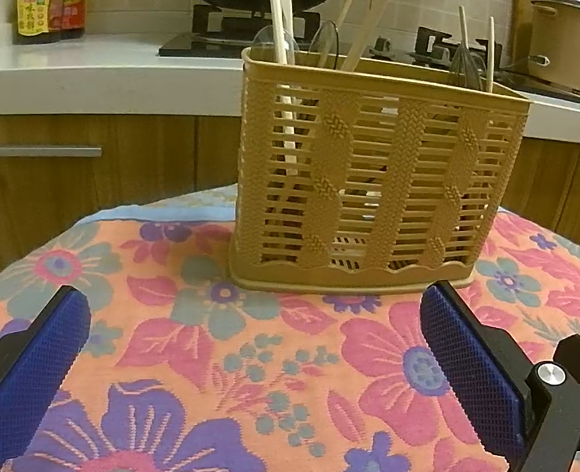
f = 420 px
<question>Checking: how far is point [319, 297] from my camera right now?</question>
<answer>Close to 0.272 meters.</answer>
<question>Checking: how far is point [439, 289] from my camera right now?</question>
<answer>Close to 0.103 meters.</answer>
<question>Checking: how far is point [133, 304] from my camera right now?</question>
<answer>Close to 0.239 meters.</answer>
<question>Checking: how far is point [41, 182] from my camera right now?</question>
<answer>Close to 0.416 meters.</answer>
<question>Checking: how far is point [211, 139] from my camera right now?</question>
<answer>Close to 0.431 meters.</answer>
